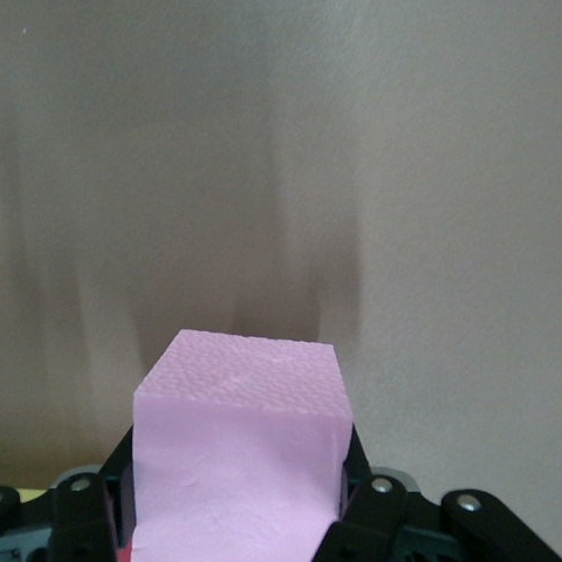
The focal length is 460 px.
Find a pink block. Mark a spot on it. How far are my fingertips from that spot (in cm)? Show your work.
Where the fingertips would meet: pixel (243, 457), depth ≈ 16.4 cm
Pink block: pixel (242, 418), depth ≈ 12.4 cm
Forward = object depth - fingertip depth = 12.4 - 16.4 = -4.0 cm
Right of the fingertips ≈ 0.2 cm
Down from the fingertips ≈ -2.6 cm
Straight-line distance = √(forward² + right² + down²) = √((-4.0)² + 0.2² + (-2.6)²) = 4.8 cm
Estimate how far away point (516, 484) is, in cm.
20.1
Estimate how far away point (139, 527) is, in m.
0.129
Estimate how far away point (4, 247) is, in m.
0.192
